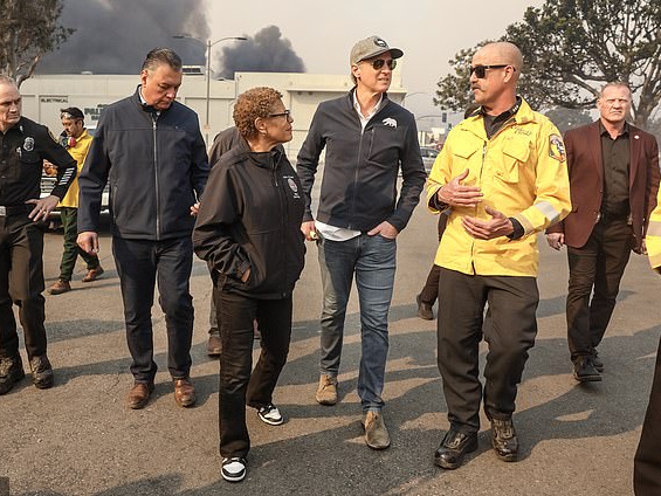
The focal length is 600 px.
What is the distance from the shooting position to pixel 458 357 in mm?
3298

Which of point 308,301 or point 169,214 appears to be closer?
point 169,214

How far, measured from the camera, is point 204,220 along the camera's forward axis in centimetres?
291

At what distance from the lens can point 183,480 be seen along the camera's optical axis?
9.61 feet

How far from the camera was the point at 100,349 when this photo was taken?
15.7ft

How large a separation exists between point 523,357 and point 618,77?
26736 mm

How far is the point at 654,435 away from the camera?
8.39 ft

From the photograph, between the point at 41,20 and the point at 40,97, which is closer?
the point at 41,20

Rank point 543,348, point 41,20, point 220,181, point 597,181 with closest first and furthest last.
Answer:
point 220,181, point 597,181, point 543,348, point 41,20

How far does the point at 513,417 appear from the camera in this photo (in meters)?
3.82

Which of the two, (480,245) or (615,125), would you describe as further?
(615,125)

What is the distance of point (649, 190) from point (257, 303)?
10.2 ft

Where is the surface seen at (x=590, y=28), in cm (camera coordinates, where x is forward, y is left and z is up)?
(2648, -1140, 963)

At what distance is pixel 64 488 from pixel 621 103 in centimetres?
423

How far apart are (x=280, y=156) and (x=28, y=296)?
6.95 ft

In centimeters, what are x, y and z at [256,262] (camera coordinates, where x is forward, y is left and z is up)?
(297, 37, -7)

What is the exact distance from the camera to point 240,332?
9.94ft

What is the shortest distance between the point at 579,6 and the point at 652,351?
2591 centimetres

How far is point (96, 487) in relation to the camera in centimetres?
284

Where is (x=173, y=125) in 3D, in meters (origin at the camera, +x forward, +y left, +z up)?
(3.77, 0.99, 0.77)

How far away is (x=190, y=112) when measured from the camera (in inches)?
154

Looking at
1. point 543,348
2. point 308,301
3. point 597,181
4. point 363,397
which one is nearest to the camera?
point 363,397

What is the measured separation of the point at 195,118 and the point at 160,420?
193cm
